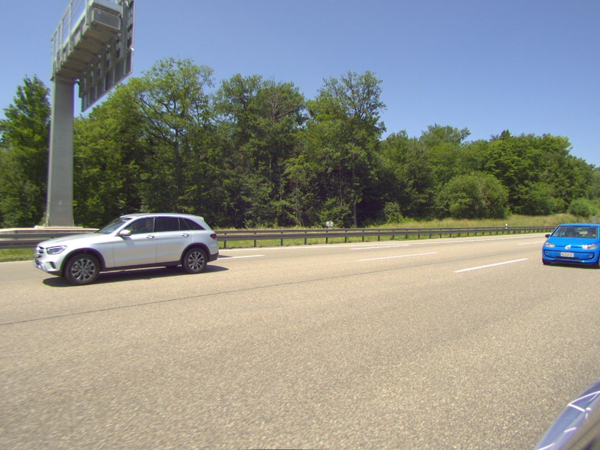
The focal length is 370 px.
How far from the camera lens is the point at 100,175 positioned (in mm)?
54939

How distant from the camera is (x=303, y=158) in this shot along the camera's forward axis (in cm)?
5627

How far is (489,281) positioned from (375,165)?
5510cm

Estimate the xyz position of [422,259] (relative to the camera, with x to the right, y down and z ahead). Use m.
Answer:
(4.71, 1.27, 14.69)

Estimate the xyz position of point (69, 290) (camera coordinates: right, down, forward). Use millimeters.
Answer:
(-4847, 1333, 7607)

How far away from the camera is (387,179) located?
6307 cm

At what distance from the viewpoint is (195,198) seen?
53076 mm

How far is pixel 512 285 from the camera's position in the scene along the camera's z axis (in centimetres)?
884

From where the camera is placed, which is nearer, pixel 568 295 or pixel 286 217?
pixel 568 295

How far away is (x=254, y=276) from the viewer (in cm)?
989

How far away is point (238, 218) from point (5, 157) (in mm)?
32496

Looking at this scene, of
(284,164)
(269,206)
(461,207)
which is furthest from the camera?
(461,207)

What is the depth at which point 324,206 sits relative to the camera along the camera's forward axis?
58.1 m

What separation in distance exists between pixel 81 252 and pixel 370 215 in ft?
186

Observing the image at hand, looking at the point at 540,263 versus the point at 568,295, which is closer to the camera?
the point at 568,295

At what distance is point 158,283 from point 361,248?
42.4ft

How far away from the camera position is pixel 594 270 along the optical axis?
11.9 meters

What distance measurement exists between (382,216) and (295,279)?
5267cm

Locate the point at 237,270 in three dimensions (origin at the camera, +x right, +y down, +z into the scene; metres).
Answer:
(-1.84, 1.29, 10.81)

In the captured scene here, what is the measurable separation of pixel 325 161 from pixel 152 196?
1029 inches

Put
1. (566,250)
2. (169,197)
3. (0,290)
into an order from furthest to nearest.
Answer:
(169,197)
(566,250)
(0,290)

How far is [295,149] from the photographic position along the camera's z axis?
219 feet

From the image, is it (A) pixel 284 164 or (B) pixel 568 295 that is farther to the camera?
(A) pixel 284 164
